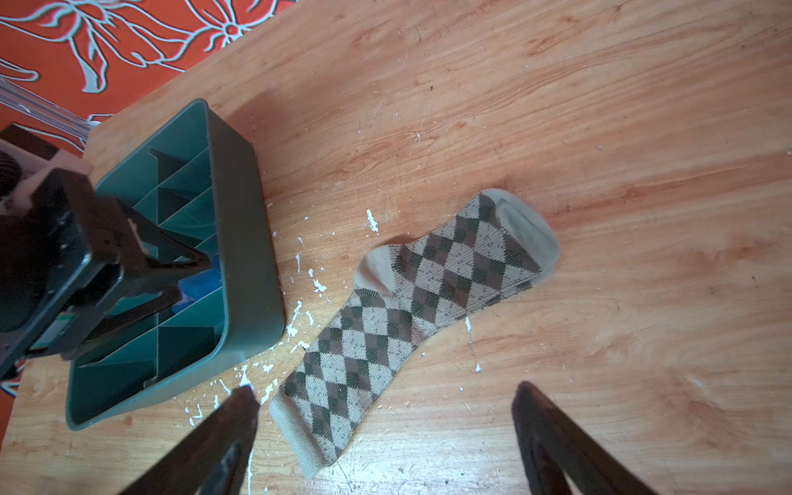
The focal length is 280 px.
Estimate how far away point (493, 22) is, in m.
0.310
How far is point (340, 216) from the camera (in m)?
0.324
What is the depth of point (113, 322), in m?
0.192
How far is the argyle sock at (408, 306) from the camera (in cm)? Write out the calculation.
True size ≈ 28.6 cm
Edges: (276, 422), (526, 205)
Size in the image = √((526 − 276)² + (422 − 205)²) = 331 px
Depth = focal length × true size ÷ size in the image = 280 × 28.6 ÷ 331 = 24.2 cm
